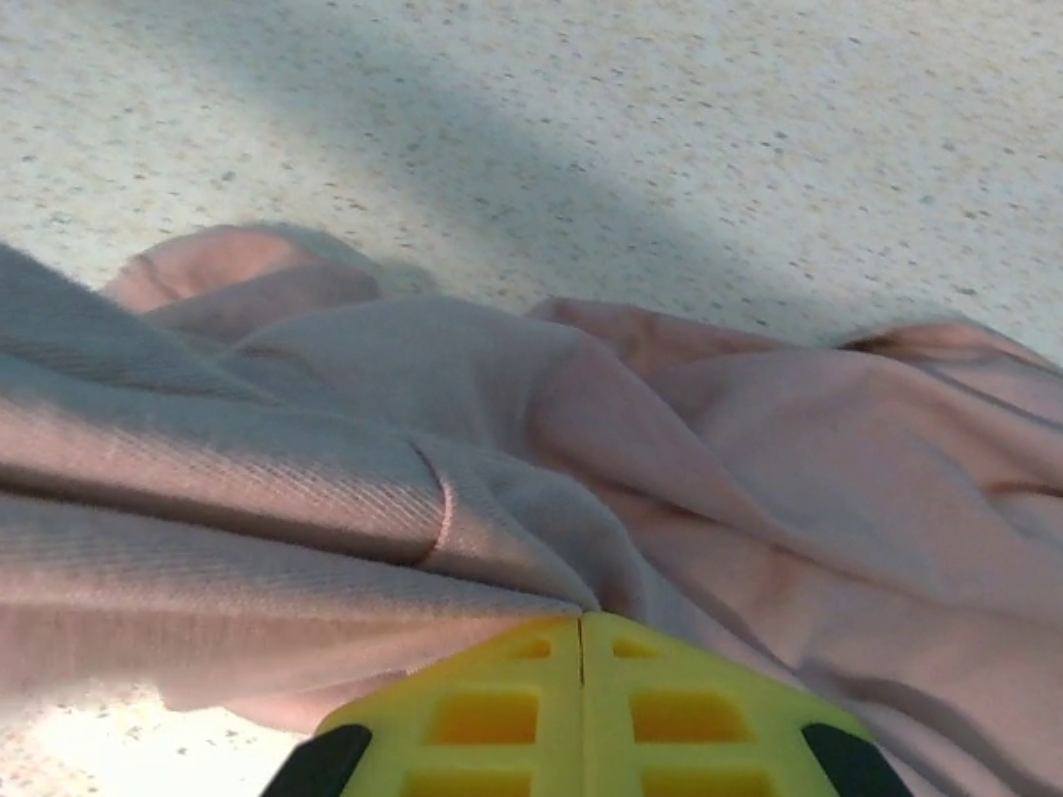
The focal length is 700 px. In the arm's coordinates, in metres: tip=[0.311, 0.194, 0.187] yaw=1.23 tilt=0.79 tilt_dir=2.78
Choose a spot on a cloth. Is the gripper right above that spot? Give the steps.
Cloth: pixel (288, 485)
Going straight down, the gripper lands at: (573, 638)
Gap right in the image ≈ -0.031 m
Gap up in the image ≈ 0.016 m
Image right, in the arm's axes = (cos(yaw), sin(yaw)) = (cos(1.23), sin(1.23)) = (0.334, 0.942)
Image up, in the arm's axes = (-sin(yaw), cos(yaw)) = (-0.942, 0.334)
Move = gap right × image right + gap up × image up = -0.031 × (0.334, 0.942) + 0.016 × (-0.942, 0.334) = (-0.025, -0.024) m
Goal = tip + move = (0.311, 0.194) + (-0.025, -0.024) = (0.286, 0.170) m
Distance to move = √((-0.025)² + (-0.024)²) = 0.035 m
Lined up (within 0.02 m)? 0.035 ≥ 0.02, so no
